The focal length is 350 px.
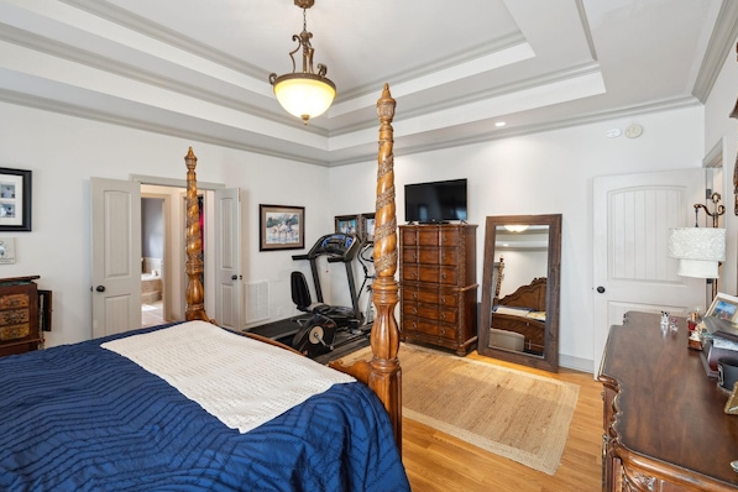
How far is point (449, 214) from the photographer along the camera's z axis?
14.5 ft

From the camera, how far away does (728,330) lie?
1.29m

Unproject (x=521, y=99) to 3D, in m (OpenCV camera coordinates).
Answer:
(1.48, -1.42, 3.43)

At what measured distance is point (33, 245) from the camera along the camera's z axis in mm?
3044

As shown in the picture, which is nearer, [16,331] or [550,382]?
[16,331]

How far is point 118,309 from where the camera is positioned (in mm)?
3417

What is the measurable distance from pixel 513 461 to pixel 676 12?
2.80 m

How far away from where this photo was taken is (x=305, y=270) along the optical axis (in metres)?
5.56

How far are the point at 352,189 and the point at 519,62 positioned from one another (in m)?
3.11

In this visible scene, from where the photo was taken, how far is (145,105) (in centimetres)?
313

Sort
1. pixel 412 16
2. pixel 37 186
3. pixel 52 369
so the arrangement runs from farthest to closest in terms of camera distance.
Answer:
pixel 37 186 > pixel 412 16 > pixel 52 369

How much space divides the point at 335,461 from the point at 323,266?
14.7ft

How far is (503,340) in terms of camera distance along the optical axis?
4072 mm

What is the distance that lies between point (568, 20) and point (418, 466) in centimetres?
302

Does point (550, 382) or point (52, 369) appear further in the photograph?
point (550, 382)

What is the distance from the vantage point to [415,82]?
3.44 metres

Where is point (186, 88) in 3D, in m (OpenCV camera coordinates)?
(-1.74, -1.50, 3.31)

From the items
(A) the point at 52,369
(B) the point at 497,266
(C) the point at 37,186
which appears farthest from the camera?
(B) the point at 497,266

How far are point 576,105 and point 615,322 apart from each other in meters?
2.12

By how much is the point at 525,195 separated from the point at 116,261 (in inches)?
173

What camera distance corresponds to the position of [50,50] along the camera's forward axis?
2565 mm

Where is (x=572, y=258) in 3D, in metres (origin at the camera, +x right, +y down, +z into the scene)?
(2.19, 0.14, 3.80)
